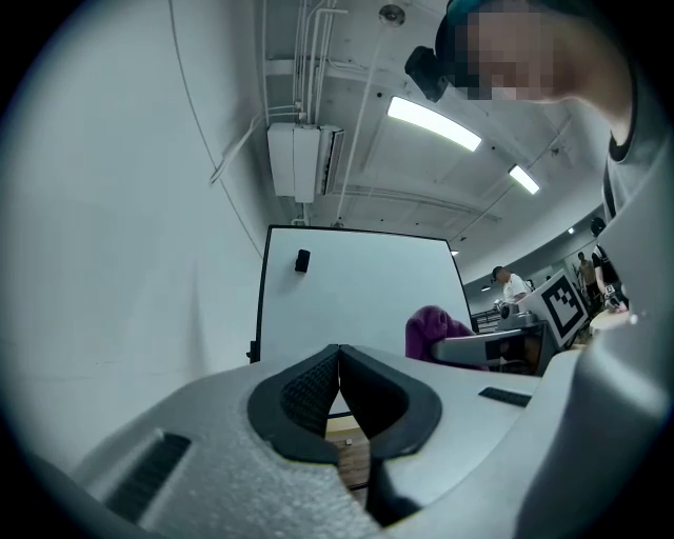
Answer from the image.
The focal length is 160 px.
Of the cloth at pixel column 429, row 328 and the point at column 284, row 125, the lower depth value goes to the cloth at pixel column 429, row 328.
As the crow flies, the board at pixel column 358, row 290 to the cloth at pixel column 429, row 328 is 60.4 centimetres.
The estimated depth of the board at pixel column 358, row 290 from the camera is 75.7 centimetres.
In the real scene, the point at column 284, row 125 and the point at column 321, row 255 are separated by 153.2 centimetres, point to point.
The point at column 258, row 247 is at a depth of 181.0 centimetres.
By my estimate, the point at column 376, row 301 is 75.1 centimetres from the camera.
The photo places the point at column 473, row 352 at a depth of 12.4 centimetres.
